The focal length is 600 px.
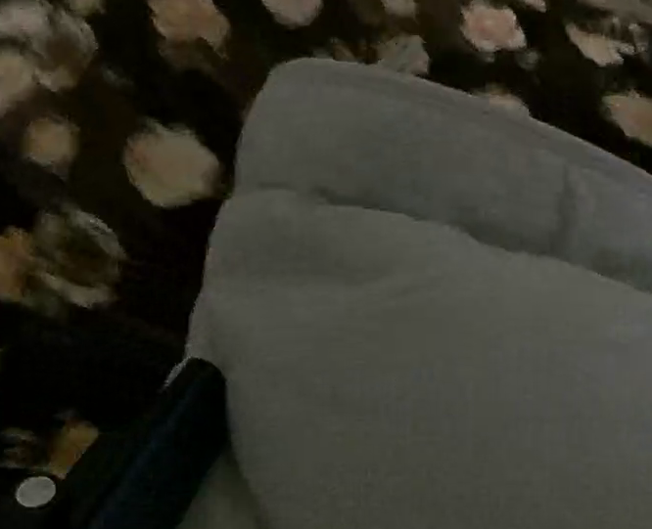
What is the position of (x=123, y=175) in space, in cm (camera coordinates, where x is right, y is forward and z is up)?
(-8.3, 23.5, 3.4)

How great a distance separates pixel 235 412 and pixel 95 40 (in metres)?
0.224

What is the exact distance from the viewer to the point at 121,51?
263 millimetres

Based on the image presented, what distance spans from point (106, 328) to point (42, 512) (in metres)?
0.130

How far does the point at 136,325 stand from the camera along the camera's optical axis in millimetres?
201

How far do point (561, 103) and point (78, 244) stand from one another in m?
0.238

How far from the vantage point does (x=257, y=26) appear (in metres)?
0.284

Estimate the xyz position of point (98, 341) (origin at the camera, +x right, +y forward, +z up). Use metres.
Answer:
(-0.079, 0.196, -0.027)

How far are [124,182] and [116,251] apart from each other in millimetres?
32

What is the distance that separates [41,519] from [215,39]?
247mm

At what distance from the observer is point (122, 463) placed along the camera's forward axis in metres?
0.088

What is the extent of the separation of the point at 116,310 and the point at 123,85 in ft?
0.356

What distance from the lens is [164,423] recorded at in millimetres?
97

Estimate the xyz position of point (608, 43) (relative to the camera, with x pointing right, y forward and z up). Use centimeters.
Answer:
(16.6, 31.7, 13.3)

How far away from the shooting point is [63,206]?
0.223m

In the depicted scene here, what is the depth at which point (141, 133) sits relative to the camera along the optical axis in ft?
0.804

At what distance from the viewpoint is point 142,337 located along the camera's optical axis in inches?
7.82

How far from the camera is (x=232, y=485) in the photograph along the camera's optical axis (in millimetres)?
105
